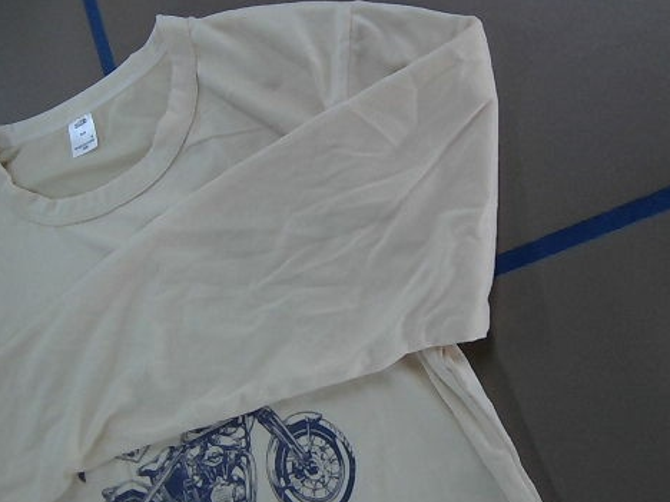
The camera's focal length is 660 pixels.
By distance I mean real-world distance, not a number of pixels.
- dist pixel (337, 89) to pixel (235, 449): 8.1 inches
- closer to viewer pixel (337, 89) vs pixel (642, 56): pixel (642, 56)
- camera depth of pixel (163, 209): 16.2 inches
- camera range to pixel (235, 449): 14.8 inches
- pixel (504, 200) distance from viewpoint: 12.9 inches
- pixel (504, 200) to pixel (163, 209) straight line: 8.1 inches
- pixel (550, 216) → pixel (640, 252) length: 1.8 inches
